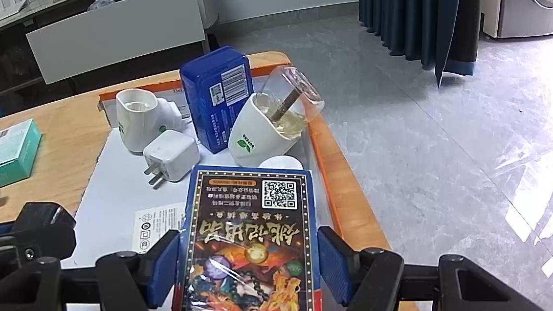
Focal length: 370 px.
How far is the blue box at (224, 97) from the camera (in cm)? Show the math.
Physical span ~ 6.2 cm
Opposite edges: (189, 108), (252, 90)
Apparent span = sqrt((252 - 189)**2 + (108 - 90)**2) = 66 px
Depth = focal length * physical span / apparent span = 370 * 6.2 / 66 = 34.8 cm
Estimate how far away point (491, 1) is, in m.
1.266
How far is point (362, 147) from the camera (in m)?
0.930
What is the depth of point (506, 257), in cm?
59.1
